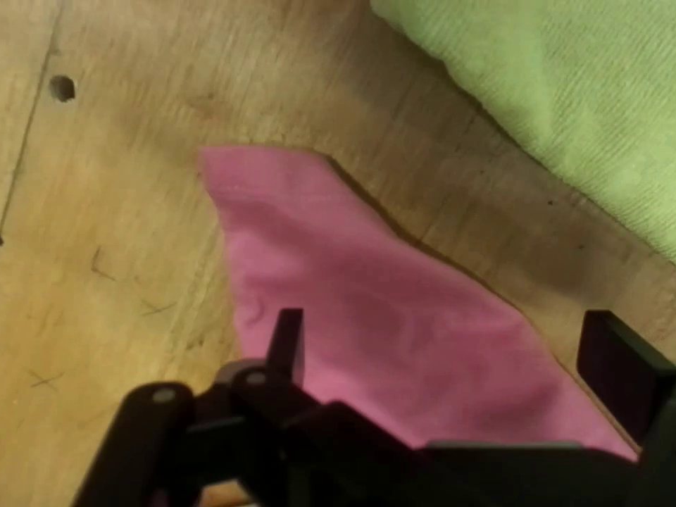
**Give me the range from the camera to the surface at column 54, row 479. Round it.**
Its depth is about 25 centimeters.

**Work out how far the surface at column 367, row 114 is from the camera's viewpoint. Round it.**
Somewhere near 18 centimeters.

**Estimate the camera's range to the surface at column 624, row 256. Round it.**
The surface at column 624, row 256 sits about 19 centimeters away.

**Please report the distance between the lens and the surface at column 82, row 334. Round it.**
That's 22 centimeters.

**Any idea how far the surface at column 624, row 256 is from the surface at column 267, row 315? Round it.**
My estimate is 14 centimeters.

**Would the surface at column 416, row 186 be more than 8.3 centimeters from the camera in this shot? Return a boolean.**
True

